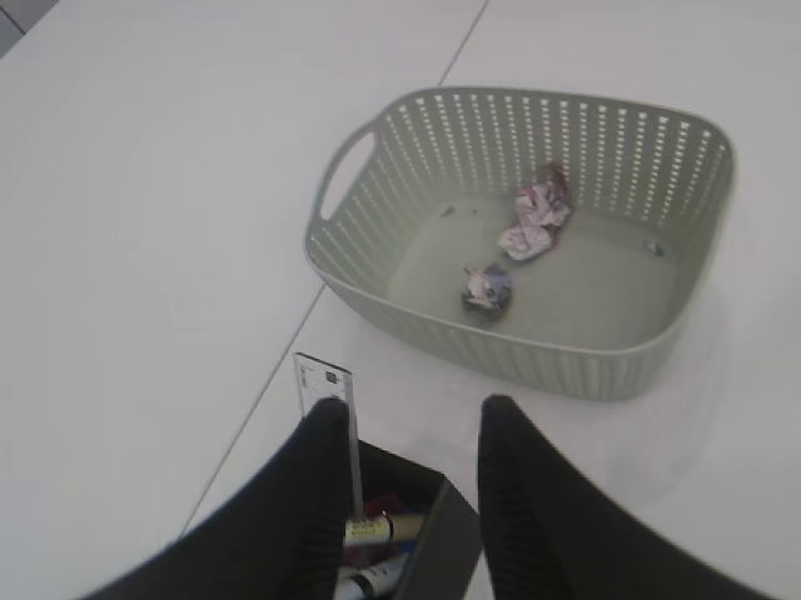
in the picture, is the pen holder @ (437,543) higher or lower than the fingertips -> lower
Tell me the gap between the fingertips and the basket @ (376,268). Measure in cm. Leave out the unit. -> 29.6
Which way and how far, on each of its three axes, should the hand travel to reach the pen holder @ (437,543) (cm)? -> right 1.2, down 11.6 and forward 9.4
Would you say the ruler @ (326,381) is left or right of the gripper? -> left
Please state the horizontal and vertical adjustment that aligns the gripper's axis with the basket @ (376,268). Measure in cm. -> left 2.1 and down 6.9
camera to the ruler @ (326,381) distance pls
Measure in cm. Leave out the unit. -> 24.7
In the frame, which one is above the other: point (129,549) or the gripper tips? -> the gripper tips
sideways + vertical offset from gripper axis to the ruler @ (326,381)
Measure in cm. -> left 3.3 and down 5.4
